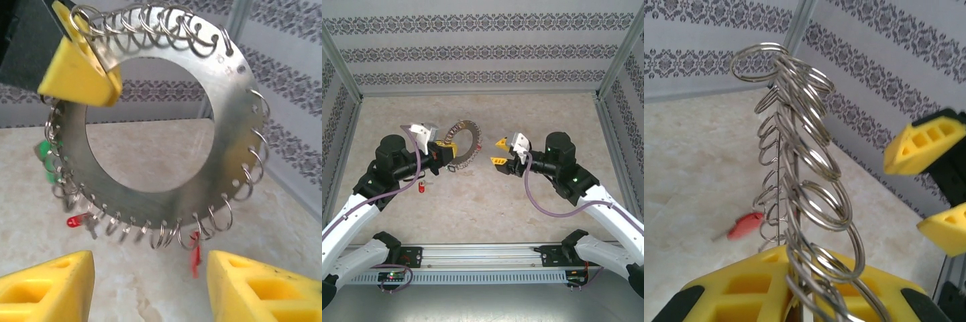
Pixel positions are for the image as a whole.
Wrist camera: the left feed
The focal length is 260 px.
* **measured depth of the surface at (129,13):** 15 cm
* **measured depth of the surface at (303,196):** 65 cm
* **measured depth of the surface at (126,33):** 15 cm
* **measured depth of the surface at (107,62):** 16 cm
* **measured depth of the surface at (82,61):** 14 cm
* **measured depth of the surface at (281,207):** 60 cm
